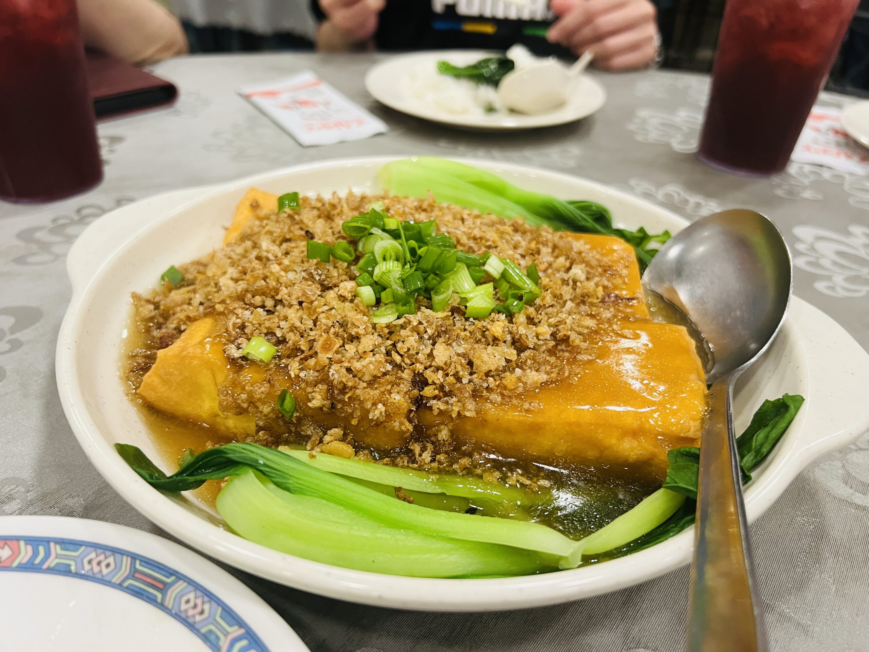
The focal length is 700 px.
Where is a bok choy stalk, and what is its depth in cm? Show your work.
Position in the image: (348, 495)
Edge pixels: (115, 447), (574, 548)
Span in pixels = √((574 − 115)² + (548 − 447)²) = 470 px
Real span ≈ 12.8 cm
Distance from the camera = focal length × real span ÷ span in pixels = 700 × 12.8 ÷ 470 = 19.1 cm
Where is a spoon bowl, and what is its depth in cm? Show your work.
Position in the image: (726, 283)
Edge pixels: (711, 216), (744, 365)
Span in pixels = √((744 − 711)² + (365 − 216)²) = 153 px
Real span ≈ 5.7 cm
Distance from the camera = focal length × real span ÷ span in pixels = 700 × 5.7 ÷ 153 = 26.1 cm
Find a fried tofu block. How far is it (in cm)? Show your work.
Position in the image: (604, 405)
Edge pixels: (421, 421), (703, 379)
Span in pixels = √((703 − 421)² + (421 − 379)²) = 285 px
Real span ≈ 8.8 cm
Distance from the camera = focal length × real span ÷ span in pixels = 700 × 8.8 ÷ 285 = 21.6 cm
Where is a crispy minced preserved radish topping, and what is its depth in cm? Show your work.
Position in the image: (399, 346)
Edge pixels: (138, 311), (618, 315)
Span in pixels = √((618 − 138)² + (315 − 311)²) = 480 px
Real span ≈ 15.8 cm
Distance from the camera = focal length × real span ÷ span in pixels = 700 × 15.8 ÷ 480 = 23.0 cm
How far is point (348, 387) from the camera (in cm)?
21.5
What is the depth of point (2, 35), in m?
0.316
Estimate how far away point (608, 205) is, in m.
0.312
